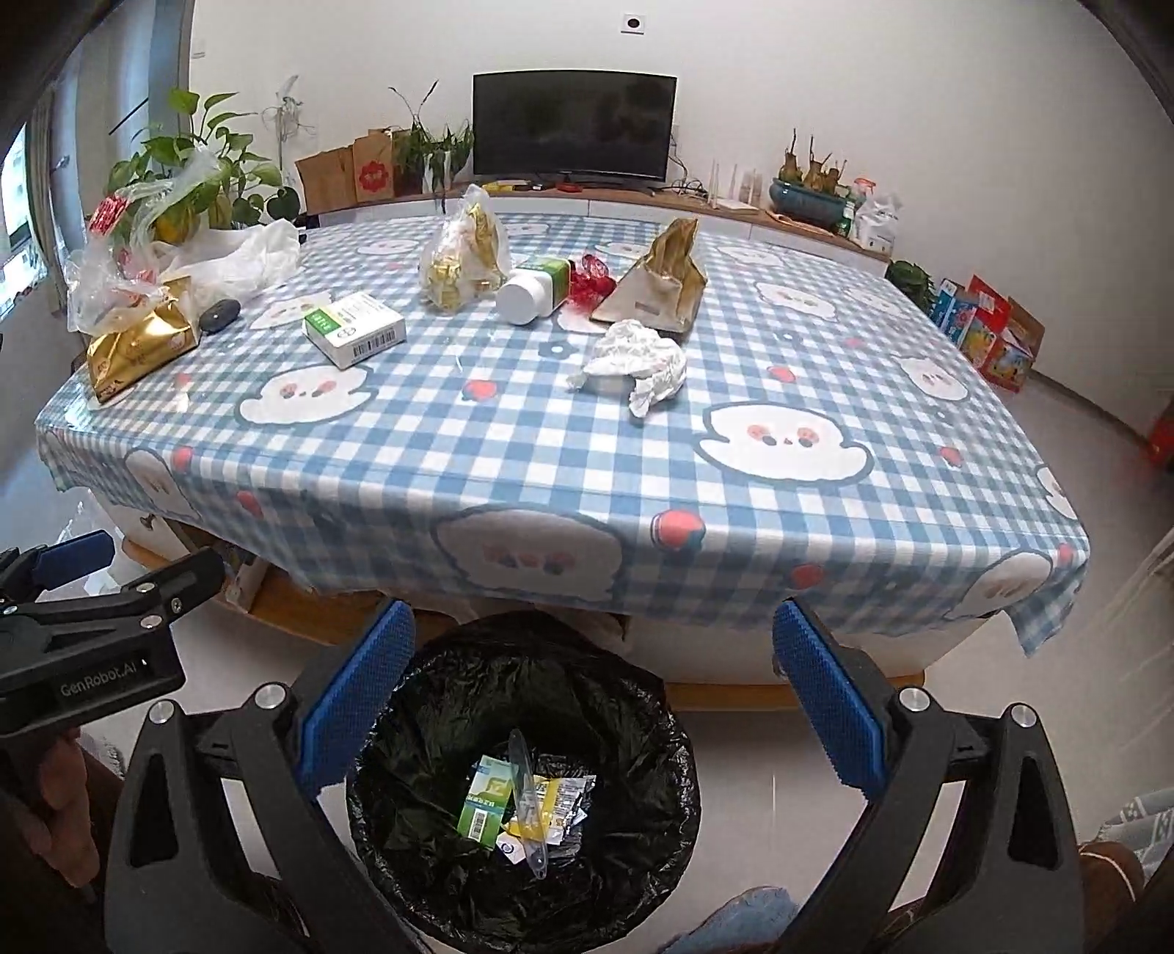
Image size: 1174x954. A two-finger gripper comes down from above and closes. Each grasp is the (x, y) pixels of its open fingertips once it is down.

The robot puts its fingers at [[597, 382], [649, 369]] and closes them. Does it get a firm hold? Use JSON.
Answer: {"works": false, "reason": "too_narrow"}

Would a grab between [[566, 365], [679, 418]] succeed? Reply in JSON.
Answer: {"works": true}

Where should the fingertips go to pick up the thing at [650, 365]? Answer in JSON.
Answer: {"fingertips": [[573, 366], [698, 384]]}

